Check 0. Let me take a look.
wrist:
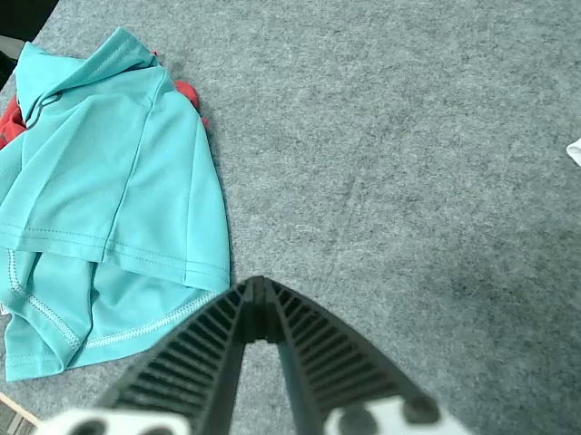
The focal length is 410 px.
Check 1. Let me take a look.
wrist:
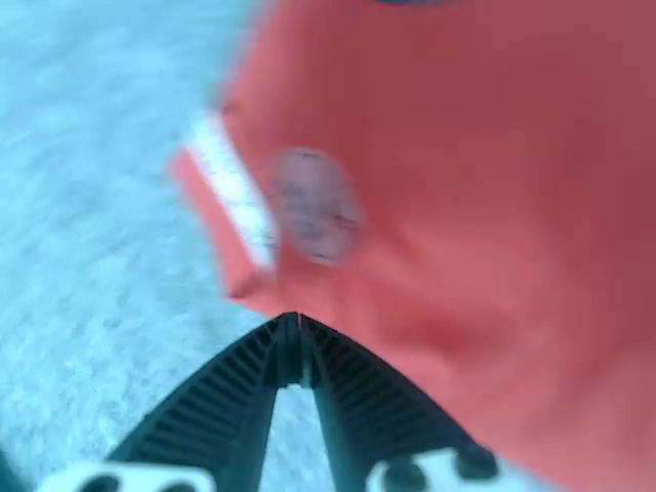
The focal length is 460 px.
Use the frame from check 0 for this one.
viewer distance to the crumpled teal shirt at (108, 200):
300 mm
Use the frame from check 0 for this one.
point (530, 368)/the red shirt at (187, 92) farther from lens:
The red shirt at (187, 92)
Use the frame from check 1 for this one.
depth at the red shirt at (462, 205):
151 mm
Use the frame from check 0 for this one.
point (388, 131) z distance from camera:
297 mm
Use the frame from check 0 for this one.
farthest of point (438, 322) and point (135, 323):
Point (135, 323)
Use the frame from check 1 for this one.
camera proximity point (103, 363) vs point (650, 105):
Point (650, 105)
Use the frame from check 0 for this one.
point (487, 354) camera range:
239 mm
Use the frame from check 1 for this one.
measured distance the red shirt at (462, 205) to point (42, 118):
175 mm
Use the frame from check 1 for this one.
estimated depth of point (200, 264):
192 mm
